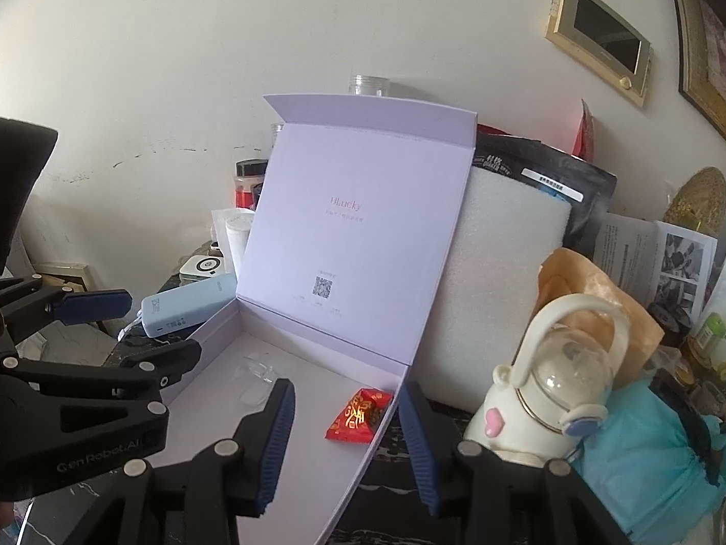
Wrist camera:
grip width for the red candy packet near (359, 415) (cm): 3.9
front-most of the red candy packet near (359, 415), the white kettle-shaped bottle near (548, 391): white kettle-shaped bottle
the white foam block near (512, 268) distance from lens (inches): 10.5
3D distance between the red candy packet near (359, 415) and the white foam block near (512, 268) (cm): 20.0
